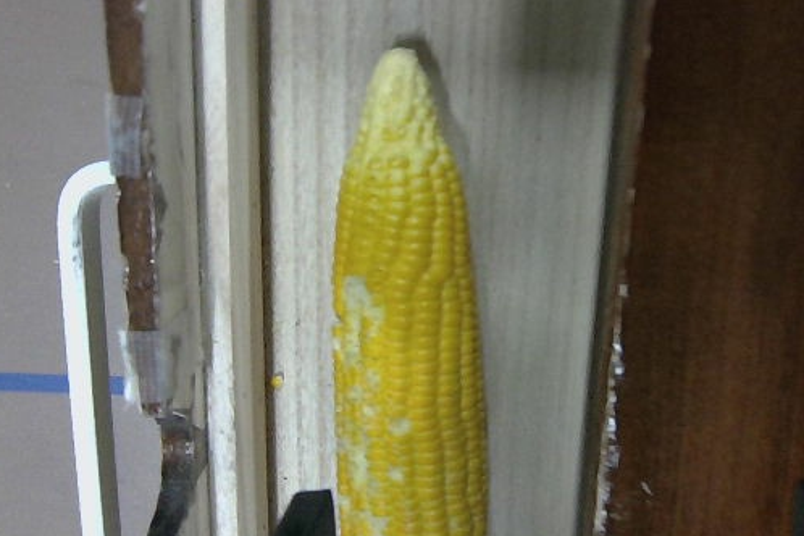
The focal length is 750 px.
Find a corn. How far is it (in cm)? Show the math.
Location: (407, 378)
Endpoints: (332, 326), (478, 320)
Size in pixels = √((478 − 332)² + (326 − 320)²) = 146 px
True size ≈ 4.6 cm
Depth = focal length × true size ÷ size in pixels = 750 × 4.6 ÷ 146 = 23.6 cm
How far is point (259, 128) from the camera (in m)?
0.259
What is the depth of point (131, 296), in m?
0.198
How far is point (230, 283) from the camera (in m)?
0.234
